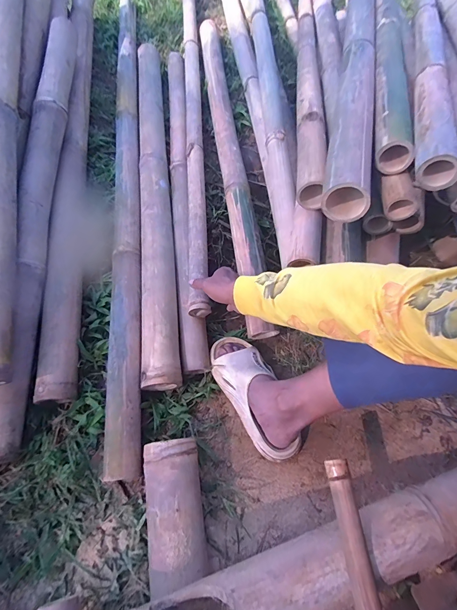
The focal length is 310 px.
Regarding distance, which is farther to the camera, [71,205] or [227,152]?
[227,152]

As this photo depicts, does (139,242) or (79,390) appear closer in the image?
(79,390)

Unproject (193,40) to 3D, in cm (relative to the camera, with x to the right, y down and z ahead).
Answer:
(-11.6, -88.0, 104.4)

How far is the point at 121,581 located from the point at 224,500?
0.629 feet

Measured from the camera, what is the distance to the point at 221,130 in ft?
2.89

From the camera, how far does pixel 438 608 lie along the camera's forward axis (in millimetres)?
422

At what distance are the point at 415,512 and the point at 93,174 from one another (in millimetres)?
1002

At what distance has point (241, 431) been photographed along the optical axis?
62.8 centimetres

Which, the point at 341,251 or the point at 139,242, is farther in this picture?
the point at 139,242

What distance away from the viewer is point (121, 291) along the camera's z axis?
669mm

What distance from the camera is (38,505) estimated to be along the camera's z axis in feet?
1.80

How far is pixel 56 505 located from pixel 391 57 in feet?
3.67

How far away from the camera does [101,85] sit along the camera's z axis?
1.00m

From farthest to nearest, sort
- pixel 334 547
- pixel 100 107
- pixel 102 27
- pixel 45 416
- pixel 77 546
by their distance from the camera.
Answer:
1. pixel 102 27
2. pixel 100 107
3. pixel 45 416
4. pixel 77 546
5. pixel 334 547

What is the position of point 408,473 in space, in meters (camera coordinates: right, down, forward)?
(0.335, 0.315, 0.584)

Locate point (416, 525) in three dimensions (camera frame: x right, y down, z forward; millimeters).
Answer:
(261, 307, 435)

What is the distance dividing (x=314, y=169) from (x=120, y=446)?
58.4 cm

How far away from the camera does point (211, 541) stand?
52.4 centimetres

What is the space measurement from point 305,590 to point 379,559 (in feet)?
0.36

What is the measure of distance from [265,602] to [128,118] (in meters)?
1.09

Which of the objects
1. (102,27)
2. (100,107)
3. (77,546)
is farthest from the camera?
(102,27)

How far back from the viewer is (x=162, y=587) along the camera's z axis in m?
0.44

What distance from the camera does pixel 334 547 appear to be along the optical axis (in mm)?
418
